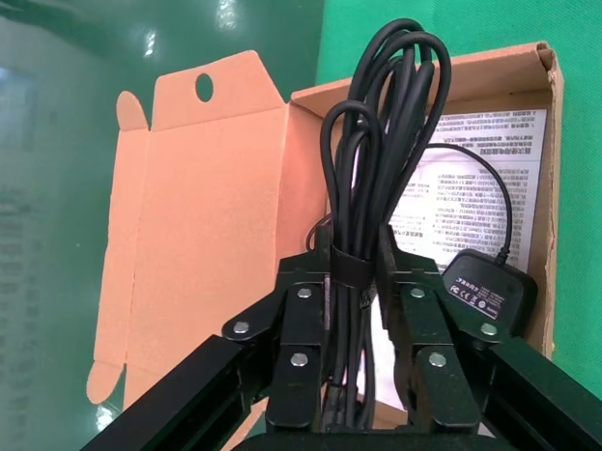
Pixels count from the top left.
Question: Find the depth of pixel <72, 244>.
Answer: 52.3 centimetres

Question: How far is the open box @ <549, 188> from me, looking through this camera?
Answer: 20.7 centimetres

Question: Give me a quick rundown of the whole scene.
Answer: A black two-jaw gripper is in the foreground with a tied bundle of black cable between its jaws. Behind it is an open brown cardboard box with printed paper and a black rounded device with a label and a thin cord. The surface underneath is green, glossy on the left and matte on the right.

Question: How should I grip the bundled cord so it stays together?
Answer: Gently, around the tied middle.

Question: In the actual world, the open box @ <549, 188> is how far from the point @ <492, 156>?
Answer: 4.6 centimetres

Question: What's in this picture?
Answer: A black gripper holds a bundled black cable over an open cardboard box containing a printed sheet and a small black device.

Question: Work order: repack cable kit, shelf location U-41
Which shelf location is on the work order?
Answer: The shelf location is U-41.

